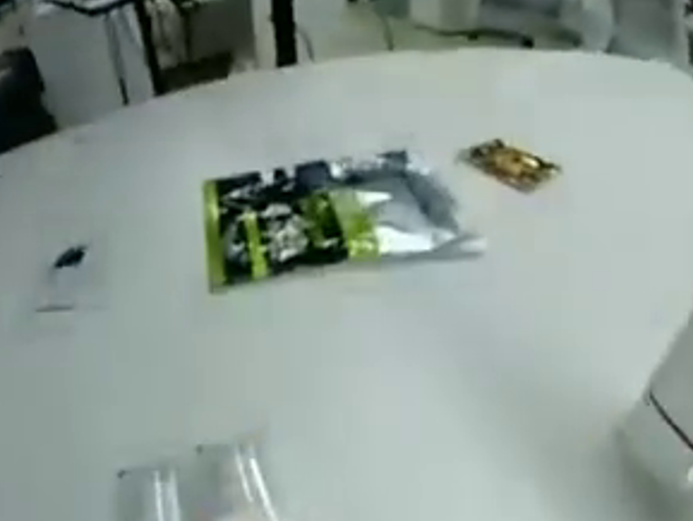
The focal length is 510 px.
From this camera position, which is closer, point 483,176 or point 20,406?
point 20,406

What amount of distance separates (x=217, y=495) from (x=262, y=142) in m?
0.300

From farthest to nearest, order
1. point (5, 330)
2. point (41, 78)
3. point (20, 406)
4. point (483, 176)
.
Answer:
1. point (41, 78)
2. point (483, 176)
3. point (5, 330)
4. point (20, 406)

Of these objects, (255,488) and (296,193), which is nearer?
(255,488)

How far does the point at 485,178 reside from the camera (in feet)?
1.173

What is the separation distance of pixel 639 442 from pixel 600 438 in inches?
0.73

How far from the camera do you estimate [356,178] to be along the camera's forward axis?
34.1cm

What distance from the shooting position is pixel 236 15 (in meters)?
1.832

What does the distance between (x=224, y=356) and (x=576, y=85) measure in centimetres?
55.9

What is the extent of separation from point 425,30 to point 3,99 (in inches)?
107.51

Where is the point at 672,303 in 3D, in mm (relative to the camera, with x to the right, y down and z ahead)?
(202, 13, 269)

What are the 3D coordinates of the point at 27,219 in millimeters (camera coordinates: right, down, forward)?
(-235, -44, 330)

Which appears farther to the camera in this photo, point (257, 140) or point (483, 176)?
point (257, 140)

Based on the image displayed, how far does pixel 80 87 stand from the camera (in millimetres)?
1578

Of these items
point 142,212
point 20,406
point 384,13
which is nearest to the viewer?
point 20,406

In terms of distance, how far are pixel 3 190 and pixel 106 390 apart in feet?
0.919

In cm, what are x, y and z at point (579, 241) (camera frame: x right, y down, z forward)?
(15.0, -1.9, 30.7)

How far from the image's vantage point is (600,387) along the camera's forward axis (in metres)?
0.218

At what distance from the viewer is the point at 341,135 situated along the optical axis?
1.317 ft

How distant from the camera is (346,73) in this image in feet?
1.734

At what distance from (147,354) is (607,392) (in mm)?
223

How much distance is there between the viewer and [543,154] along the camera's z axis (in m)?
0.399

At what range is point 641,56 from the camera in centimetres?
151.9
